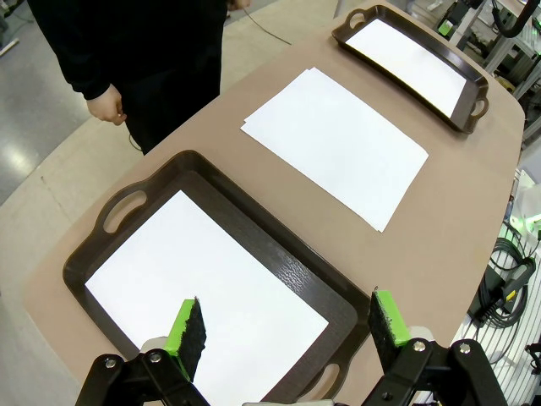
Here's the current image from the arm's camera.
Q: Given the spot at [114, 222] and the spot at [421, 212], return the one closer to the camera.
A: the spot at [114, 222]
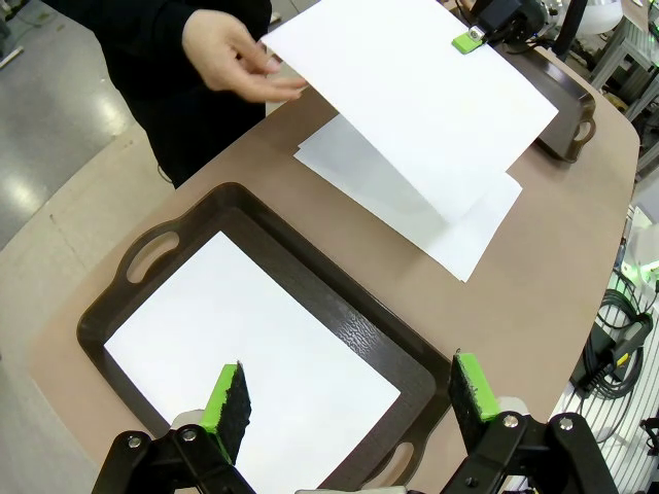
Q: Given the spot at [446, 175] and the spot at [261, 14], return the one closer to the camera.
A: the spot at [446, 175]
